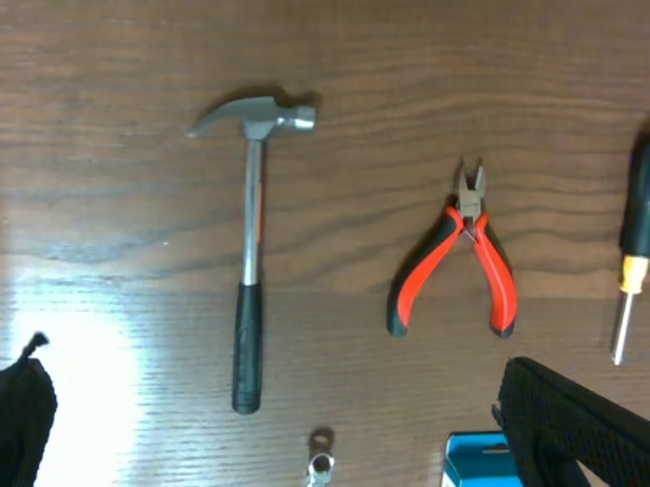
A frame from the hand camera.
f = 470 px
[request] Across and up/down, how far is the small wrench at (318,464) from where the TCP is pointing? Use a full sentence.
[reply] Aiming the tool tip at the small wrench at (318,464) without moving forward requires 2.9 cm to the right and 19.4 cm down.
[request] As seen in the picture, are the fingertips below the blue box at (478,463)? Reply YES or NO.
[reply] NO.
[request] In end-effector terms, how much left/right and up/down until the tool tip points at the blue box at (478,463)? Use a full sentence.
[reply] To aim the arm at the blue box at (478,463), jog it 13.4 cm to the right and 19.6 cm down.
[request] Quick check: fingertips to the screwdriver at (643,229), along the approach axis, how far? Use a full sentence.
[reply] To be level with the screwdriver at (643,229), the gripper must still advance 18.2 cm.
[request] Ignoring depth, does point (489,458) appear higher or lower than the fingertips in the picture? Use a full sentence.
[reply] In the picture, point (489,458) appears lower than the fingertips.
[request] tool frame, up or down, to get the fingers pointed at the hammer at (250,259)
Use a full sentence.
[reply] In the gripper's own frame, pointing straight at the hammer at (250,259) requires the gripper to move down.
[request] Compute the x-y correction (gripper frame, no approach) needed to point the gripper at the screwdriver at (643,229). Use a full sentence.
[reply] The in-plane displacement from the gripper axis to the screwdriver at (643,229) amounts to 22.2 cm to the right and 4.6 cm down.
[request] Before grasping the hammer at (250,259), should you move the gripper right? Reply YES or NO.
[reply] NO.
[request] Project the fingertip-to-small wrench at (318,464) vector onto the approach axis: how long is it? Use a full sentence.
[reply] Only counting the approach direction, the small wrench at (318,464) is forward of the fingertip plane by 13.7 cm.
